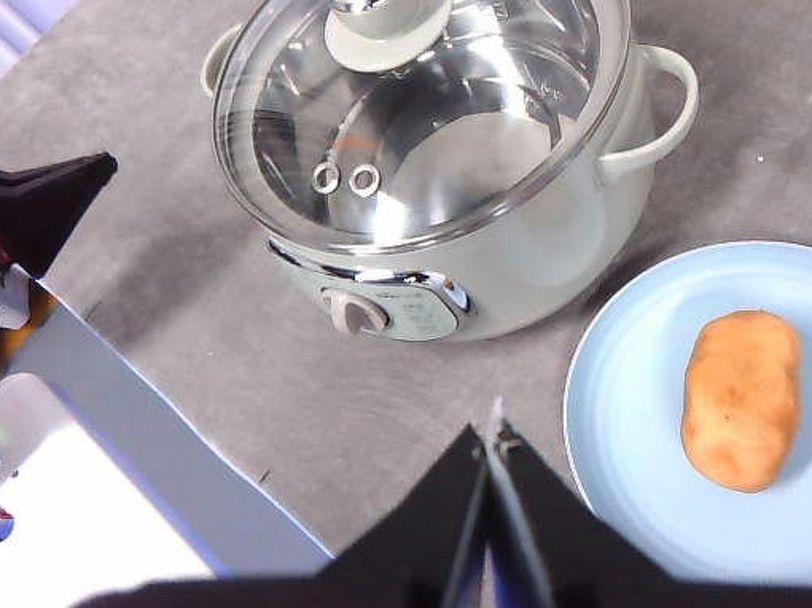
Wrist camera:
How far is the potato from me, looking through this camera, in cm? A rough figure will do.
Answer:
about 35 cm
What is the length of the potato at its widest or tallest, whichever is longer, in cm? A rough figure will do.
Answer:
about 9 cm
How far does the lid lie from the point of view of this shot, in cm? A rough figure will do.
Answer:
about 36 cm
